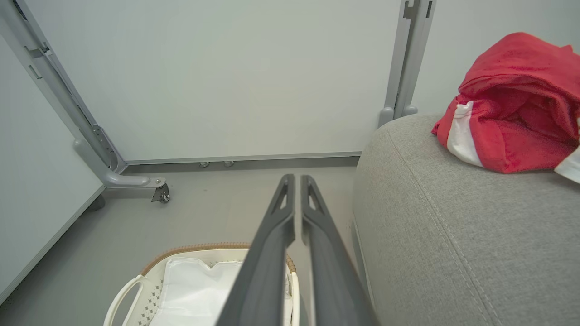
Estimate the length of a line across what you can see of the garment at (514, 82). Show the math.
Real size ~ 15.8 cm
Endpoints: (503, 172), (521, 33)
Size in pixels = sqrt((521 - 503)**2 + (172 - 33)**2) = 140 px
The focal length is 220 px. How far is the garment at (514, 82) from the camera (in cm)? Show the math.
Depth = focal length * real size / size in pixels = 220 * 15.8 / 140 = 24.8 cm
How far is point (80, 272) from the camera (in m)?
0.62
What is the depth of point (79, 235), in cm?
72.5
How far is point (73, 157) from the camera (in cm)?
66.8
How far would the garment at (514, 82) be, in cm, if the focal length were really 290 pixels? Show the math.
Depth = focal length * real size / size in pixels = 290 * 15.8 / 140 = 32.7 cm
